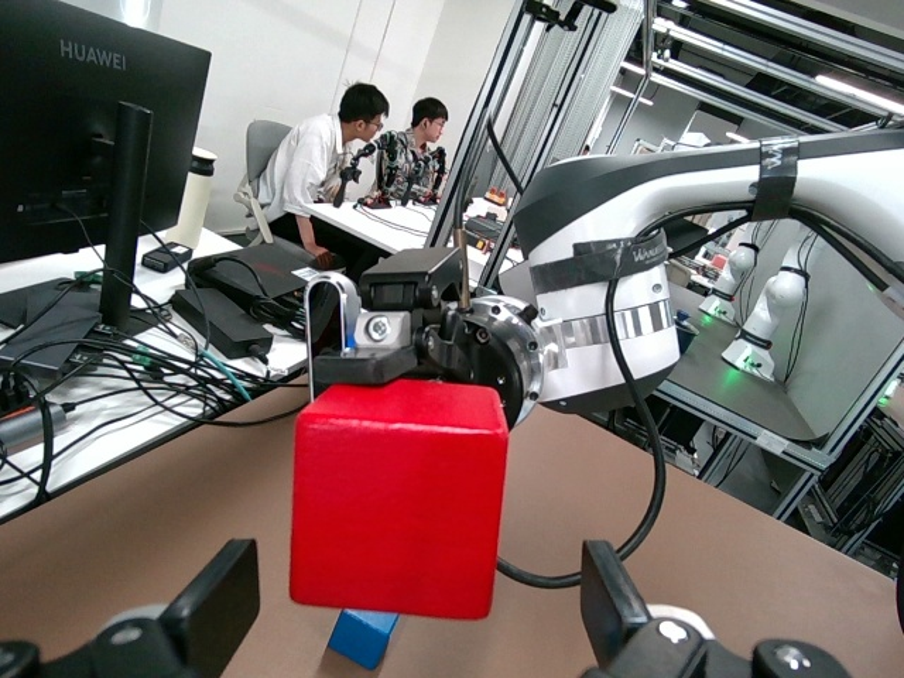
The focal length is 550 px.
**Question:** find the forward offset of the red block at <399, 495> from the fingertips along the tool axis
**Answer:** 23 mm

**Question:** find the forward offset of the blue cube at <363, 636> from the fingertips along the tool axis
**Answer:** 315 mm

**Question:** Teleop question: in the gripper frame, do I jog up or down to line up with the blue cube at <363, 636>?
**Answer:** down

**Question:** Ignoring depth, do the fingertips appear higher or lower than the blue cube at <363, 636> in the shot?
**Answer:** higher

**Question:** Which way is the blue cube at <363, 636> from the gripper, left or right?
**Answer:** left

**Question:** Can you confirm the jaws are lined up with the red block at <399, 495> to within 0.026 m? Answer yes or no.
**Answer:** yes

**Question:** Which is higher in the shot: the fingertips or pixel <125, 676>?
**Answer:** the fingertips

